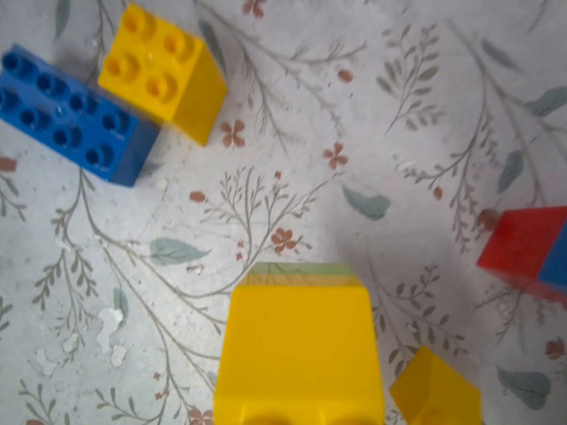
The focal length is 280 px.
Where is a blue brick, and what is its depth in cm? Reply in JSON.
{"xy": [36, 98], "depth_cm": 12.9}
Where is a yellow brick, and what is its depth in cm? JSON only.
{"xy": [159, 72], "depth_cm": 10.9}
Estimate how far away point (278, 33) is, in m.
0.144
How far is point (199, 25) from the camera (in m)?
0.144
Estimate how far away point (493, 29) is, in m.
0.146
